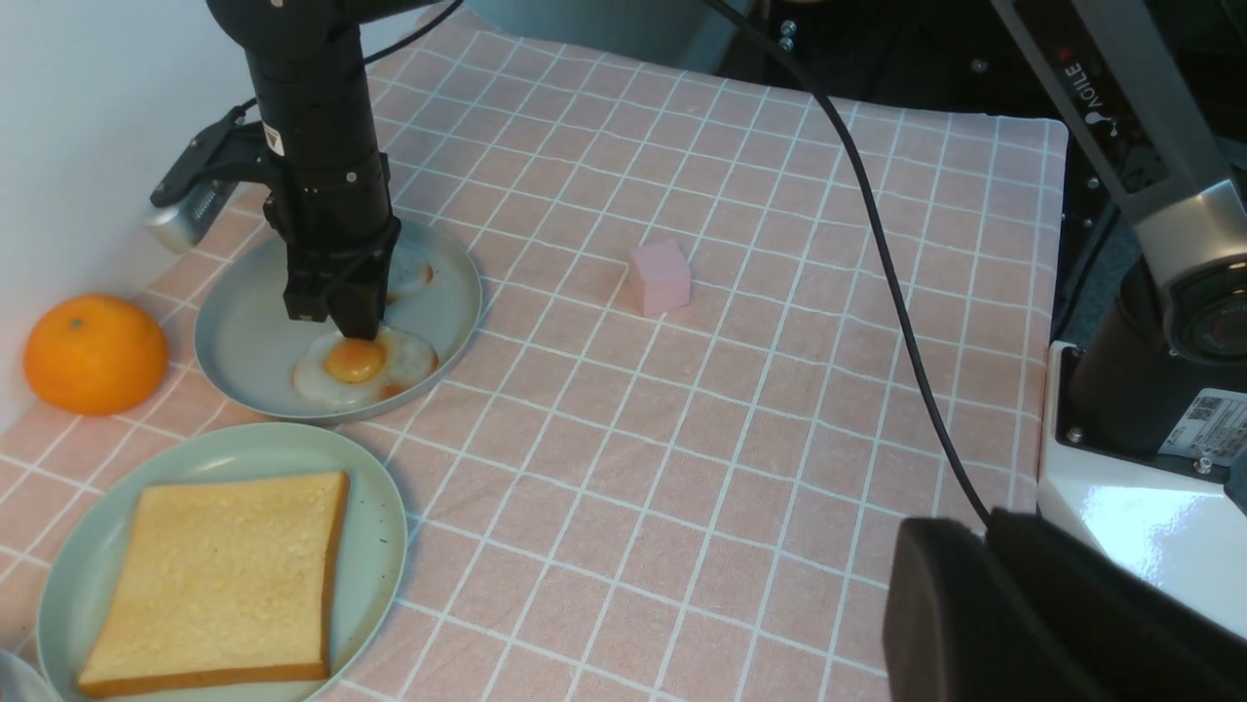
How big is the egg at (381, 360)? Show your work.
Real size ≈ 9.6 cm
Edges: (291, 381), (434, 349)
Apparent size = √((434 - 291)² + (381 - 349)²) = 147 px
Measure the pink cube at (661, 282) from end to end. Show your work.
Real size ≈ 5.1 cm
Edges: (647, 245), (671, 309)
Apparent size = √((671 - 647)² + (309 - 245)²) = 68 px
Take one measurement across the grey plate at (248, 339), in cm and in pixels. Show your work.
Real size ≈ 19.1 cm
Edges: (195, 346), (480, 307)
Apparent size = √((480 - 195)² + (346 - 307)²) = 288 px
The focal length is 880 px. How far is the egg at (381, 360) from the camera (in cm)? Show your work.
Depth = focal length × real size / apparent size = 880 × 9.6 / 147 = 57.5 cm
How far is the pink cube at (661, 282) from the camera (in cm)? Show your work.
Depth = focal length × real size / apparent size = 880 × 5.1 / 68 = 66.0 cm
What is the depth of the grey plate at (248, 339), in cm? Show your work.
Depth = focal length × real size / apparent size = 880 × 19.1 / 288 = 58.4 cm
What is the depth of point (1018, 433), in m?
0.57
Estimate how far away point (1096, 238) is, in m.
1.00
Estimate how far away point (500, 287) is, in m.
0.66
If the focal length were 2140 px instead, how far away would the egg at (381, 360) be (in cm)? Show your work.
Depth = focal length × real size / apparent size = 2140 × 9.6 / 147 = 139.8 cm
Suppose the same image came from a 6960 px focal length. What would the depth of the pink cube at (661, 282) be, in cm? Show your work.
Depth = focal length × real size / apparent size = 6960 × 5.1 / 68 = 522.0 cm
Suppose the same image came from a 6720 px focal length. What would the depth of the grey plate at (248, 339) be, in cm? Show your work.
Depth = focal length × real size / apparent size = 6720 × 19.1 / 288 = 445.7 cm
